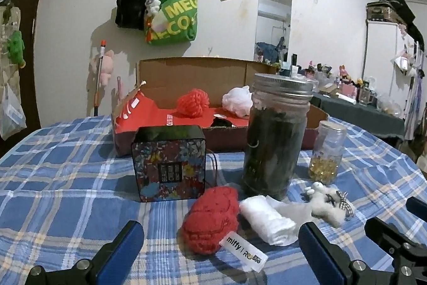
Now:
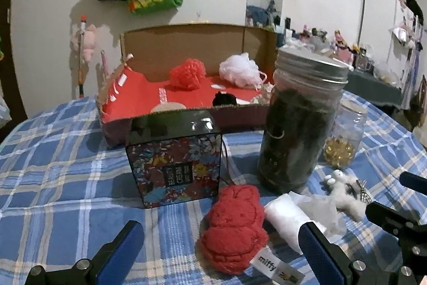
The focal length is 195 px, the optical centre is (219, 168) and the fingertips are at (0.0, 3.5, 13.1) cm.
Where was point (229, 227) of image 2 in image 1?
[204, 211]
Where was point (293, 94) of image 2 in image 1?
[266, 109]
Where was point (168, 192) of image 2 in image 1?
[161, 189]
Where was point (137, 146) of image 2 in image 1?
[139, 144]
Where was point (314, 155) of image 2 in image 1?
[289, 165]
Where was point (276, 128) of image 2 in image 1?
[253, 139]
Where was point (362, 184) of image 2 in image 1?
[342, 194]
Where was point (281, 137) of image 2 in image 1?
[256, 146]
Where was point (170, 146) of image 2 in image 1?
[165, 147]
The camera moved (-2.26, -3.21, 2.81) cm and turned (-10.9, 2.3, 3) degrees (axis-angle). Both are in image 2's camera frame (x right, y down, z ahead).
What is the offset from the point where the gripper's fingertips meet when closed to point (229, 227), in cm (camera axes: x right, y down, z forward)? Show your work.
Same point in image 1: (204, 211)
Lens distortion: small
Corrected for the turn = (204, 211) rotated by (10.9, -2.3, -3) degrees = (198, 174)
Parallax in y = 174 - 227 = -53 px
Pixels from centre = 174 - 168 = 6 px
Depth = (focal length * move down - pixels from centre * move ahead) / parallax = (195 * (-3.21) - 6 * 2.81) / (-53) = (-625.95 - 16.86) / (-53) = -642.81 / (-53) = 12.1 cm
Right of the camera = (x - centre x) * depth / focal length = (229 - 219) * 12.1 / 195 = 0.6 cm
Down from the camera = (y - centre y) * depth / focal length = (227 - 168) * 12.1 / 195 = 3.7 cm
Offset = (right, down, depth) - fingertips = (0.6, 3.7, 12.1) - (0.0, 3.5, 13.1) = (0.6, 0.2, -1.0) cm
Is that point where the fingertips would close? yes
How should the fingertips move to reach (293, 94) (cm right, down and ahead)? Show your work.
Same point in image 1: (266, 109)
Lens distortion: too large to triangulate
Depth: about 12.3 cm
Right of the camera: about 5.2 cm
Down from the camera: about -5.2 cm
Offset = (right, down, depth) - fingertips = (5.2, -5.2, 12.3) - (0.0, 3.5, 13.1) = (5.2, -8.7, -0.8) cm
Is that point where the fingertips would close? no
